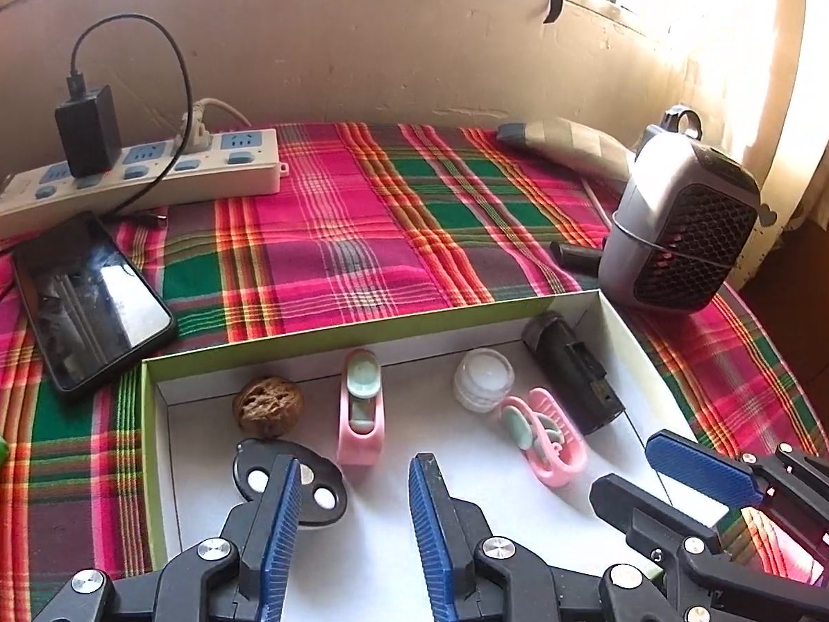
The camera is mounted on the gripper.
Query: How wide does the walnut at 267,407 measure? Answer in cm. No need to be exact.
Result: 3 cm
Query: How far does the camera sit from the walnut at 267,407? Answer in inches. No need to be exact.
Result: 7 in
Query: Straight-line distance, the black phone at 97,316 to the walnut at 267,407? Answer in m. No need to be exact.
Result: 0.12 m
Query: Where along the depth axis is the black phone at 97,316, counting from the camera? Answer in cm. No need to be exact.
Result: 21 cm
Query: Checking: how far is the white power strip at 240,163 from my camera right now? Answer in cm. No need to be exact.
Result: 28 cm
